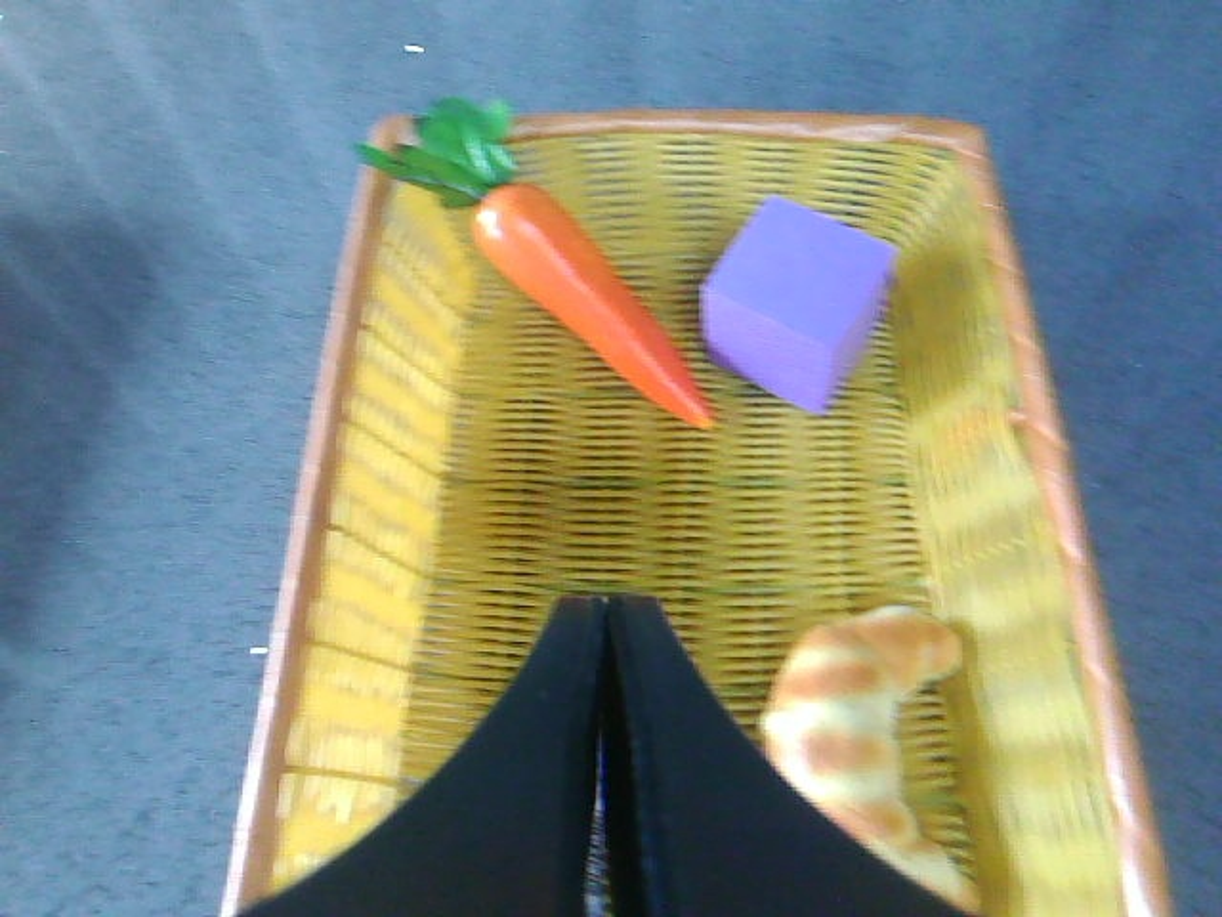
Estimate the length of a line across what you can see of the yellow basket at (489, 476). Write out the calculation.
Actual span: about 28.7 cm
Edges: (296, 511), (1079, 514)
Span in pixels = sqrt((1079 - 296)^2 + (514 - 511)^2) = 783 px
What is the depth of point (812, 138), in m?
0.435
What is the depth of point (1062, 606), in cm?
33.1
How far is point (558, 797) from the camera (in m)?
0.071
